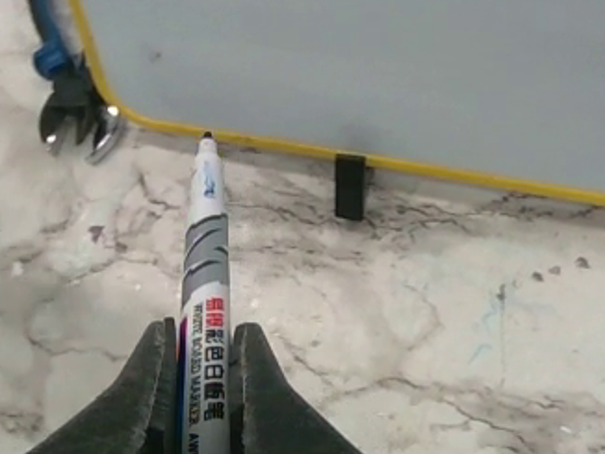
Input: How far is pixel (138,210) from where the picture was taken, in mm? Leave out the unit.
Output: 358
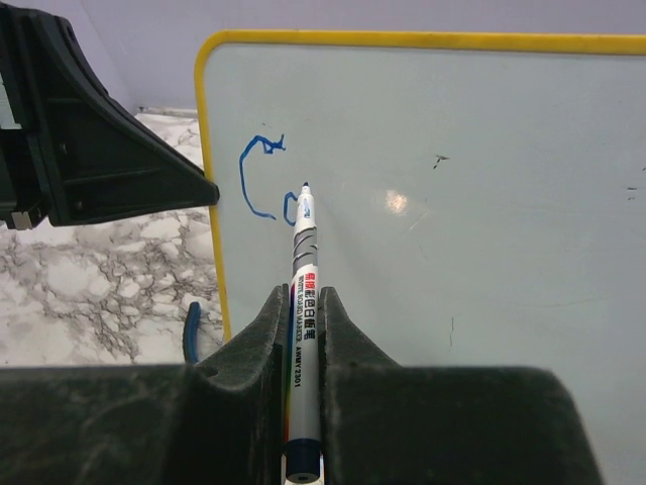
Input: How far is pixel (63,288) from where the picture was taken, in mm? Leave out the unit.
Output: 473
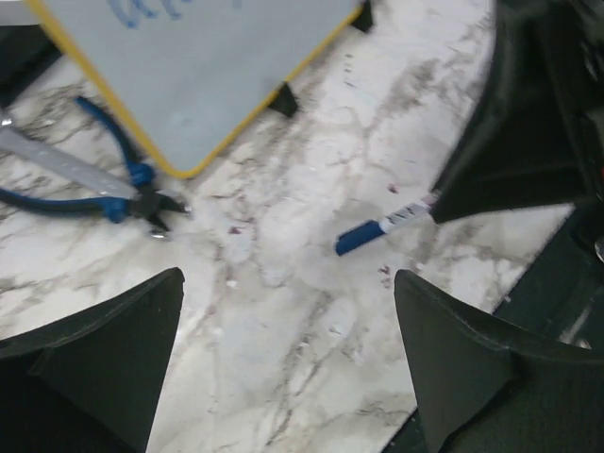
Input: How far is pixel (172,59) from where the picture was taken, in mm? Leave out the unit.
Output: 248
